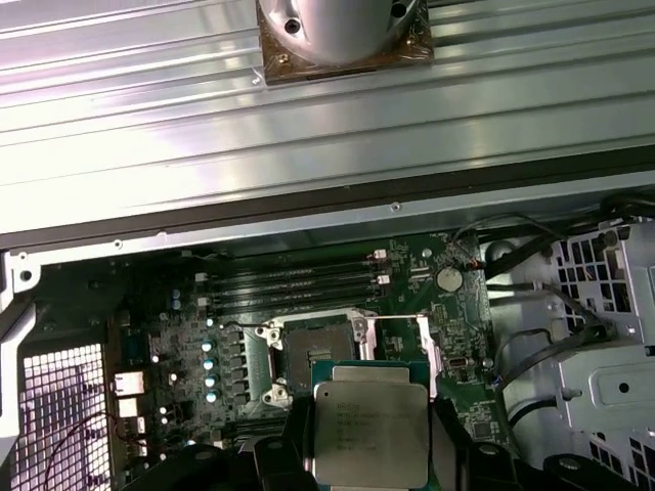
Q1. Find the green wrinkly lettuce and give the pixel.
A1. not in this picture

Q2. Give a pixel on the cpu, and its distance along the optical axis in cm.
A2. (367, 434), 14.3 cm

